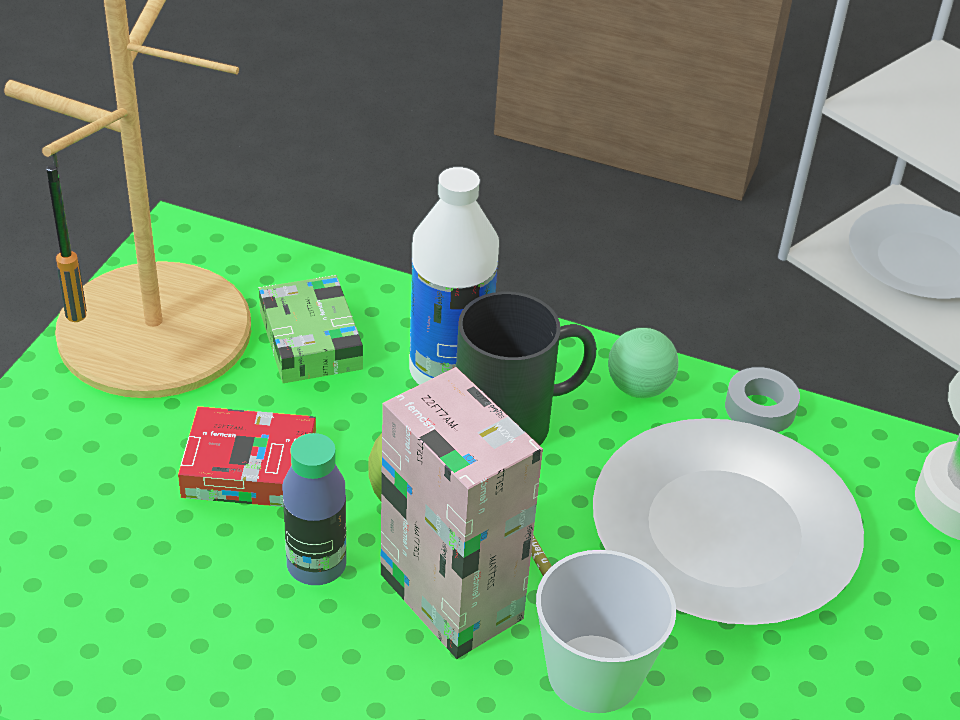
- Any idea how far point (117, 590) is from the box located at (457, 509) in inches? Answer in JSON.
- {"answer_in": 11.1}
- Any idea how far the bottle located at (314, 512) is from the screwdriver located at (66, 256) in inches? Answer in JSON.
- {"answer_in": 10.2}
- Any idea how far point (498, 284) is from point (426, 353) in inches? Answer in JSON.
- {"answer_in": 43.4}
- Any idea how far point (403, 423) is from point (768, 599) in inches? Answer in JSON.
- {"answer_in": 12.2}
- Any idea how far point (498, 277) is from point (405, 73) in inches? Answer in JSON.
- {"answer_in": 22.1}
